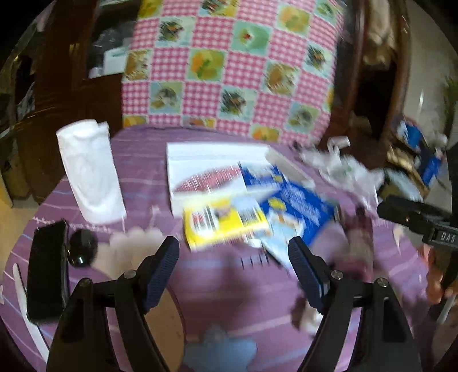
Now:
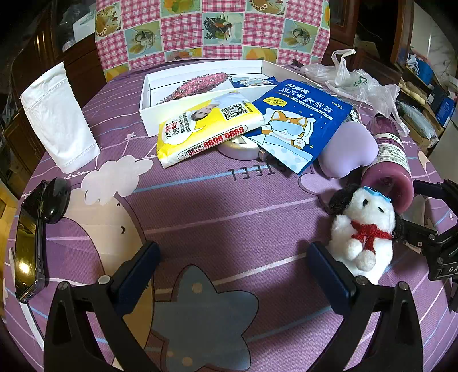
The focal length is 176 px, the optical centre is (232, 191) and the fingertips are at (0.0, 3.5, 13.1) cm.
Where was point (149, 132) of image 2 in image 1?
[175, 213]
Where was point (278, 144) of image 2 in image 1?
[276, 245]
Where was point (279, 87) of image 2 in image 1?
[280, 188]
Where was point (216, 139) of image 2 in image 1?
[235, 240]
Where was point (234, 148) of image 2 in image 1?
[243, 242]
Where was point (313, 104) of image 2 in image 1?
[304, 205]
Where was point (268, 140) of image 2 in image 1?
[269, 240]
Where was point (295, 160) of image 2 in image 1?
[287, 258]
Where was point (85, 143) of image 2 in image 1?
[115, 205]
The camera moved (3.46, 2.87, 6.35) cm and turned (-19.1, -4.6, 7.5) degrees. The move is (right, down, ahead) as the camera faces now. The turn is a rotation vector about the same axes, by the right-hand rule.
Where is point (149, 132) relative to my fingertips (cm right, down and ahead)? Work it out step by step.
Same point in image 1: (175, 213)
Lens distortion: too large to triangulate
Estimated depth ≈ 18.4 cm
Right of the camera ≈ -9.9 cm
Down from the camera ≈ -7.1 cm
Offset = (right, down, depth) - fingertips = (-9.9, -7.1, 18.4) - (0.0, 3.5, 13.1) = (-9.9, -10.6, 5.3) cm
Between the fingers? no
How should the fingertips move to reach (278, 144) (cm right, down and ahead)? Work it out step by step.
Same point in image 1: (276, 245)
Lens distortion: too large to triangulate
Estimated depth ≈ 14.7 cm
Right of the camera ≈ 4.0 cm
Down from the camera ≈ -4.1 cm
Offset = (right, down, depth) - fingertips = (4.0, -4.1, 14.7) - (0.0, 3.5, 13.1) = (4.0, -7.6, 1.6) cm
Between the fingers? no
